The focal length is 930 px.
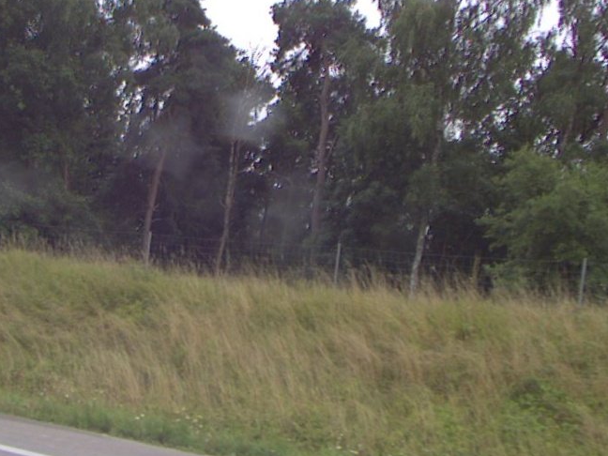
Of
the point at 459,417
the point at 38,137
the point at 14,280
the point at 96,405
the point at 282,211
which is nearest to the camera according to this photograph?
the point at 96,405

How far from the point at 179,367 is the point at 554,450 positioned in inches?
295

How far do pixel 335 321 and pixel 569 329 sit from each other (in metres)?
4.49

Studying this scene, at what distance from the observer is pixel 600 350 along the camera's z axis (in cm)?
1797

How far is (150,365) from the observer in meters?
18.8

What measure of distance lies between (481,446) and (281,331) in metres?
5.66

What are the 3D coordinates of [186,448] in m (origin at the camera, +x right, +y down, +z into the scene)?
(-1.63, 2.96, 12.64)

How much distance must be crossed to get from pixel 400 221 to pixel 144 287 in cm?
2479

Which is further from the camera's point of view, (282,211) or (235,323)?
(282,211)

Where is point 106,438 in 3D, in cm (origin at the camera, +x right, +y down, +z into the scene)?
(-274, 282, 1249)

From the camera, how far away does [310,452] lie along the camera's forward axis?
13684 millimetres

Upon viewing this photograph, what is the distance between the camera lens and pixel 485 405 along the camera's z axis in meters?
16.4

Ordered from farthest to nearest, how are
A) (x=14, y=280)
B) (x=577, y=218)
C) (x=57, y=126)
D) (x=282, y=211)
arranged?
1. (x=282, y=211)
2. (x=57, y=126)
3. (x=577, y=218)
4. (x=14, y=280)

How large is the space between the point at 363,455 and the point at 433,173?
2796 centimetres

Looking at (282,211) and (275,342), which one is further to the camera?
(282,211)

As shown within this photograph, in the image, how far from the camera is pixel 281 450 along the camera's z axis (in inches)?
527

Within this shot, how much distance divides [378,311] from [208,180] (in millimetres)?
40465

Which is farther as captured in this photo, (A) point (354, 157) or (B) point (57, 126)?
(A) point (354, 157)

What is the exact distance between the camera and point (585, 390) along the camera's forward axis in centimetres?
1690

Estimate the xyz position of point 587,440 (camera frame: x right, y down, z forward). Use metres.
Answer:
(4.55, 3.36, 15.80)

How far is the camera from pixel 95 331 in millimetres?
19857

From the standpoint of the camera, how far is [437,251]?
51042 mm

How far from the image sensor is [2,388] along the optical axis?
15345 millimetres
